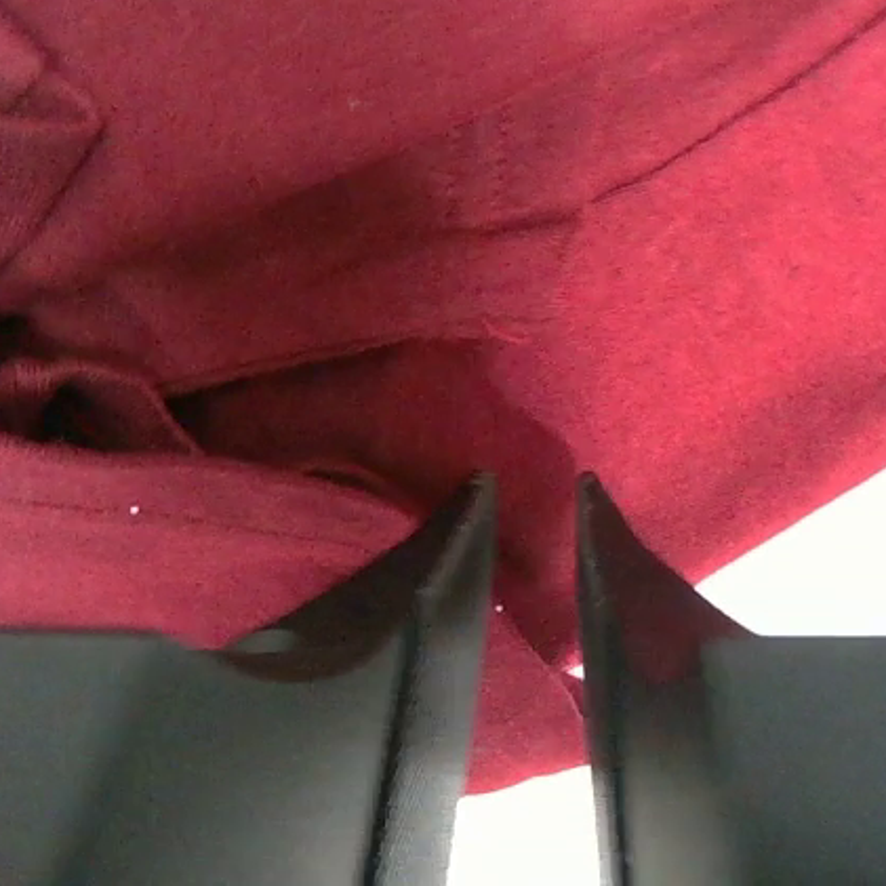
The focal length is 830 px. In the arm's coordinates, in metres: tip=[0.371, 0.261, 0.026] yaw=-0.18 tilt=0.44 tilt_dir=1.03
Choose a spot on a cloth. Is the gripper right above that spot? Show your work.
Cloth: pixel (320, 200)
Where the gripper would land: (527, 465)
Offset right in the picture ≈ -0.031 m
Offset up in the picture ≈ 0.052 m
Picture right, in the arm's axes = (cos(yaw), sin(yaw)) = (cos(-0.18), sin(-0.18)) = (0.984, -0.179)
Picture up, in the arm's axes = (-sin(yaw), cos(yaw)) = (0.179, 0.984)
Move = offset right · picture right + offset up · picture up = -0.031 · (0.984, -0.179) + 0.052 · (0.179, 0.984) = (-0.021, 0.057) m
New position = tip + move = (0.371, 0.261) + (-0.021, 0.057) = (0.350, 0.318) m
Length of the move = √((-0.021)² + 0.057²) = 0.061 m
Lined up (within 0.02 m)? 0.061 ≥ 0.02, so no
